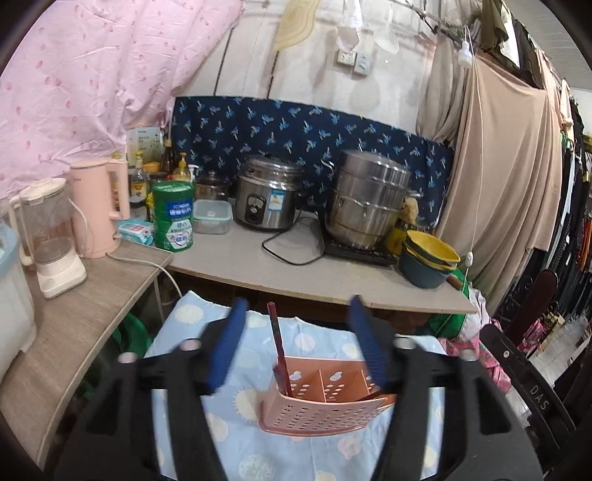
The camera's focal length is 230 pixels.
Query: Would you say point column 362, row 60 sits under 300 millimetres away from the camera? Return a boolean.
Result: False
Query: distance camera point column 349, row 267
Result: 746 millimetres.
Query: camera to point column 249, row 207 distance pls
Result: 790 millimetres.
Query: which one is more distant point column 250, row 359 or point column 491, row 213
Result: Point column 491, row 213.
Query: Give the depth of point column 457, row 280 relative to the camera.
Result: 769 millimetres.
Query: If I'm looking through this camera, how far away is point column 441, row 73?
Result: 767 millimetres.
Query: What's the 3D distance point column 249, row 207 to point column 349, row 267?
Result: 405 millimetres.
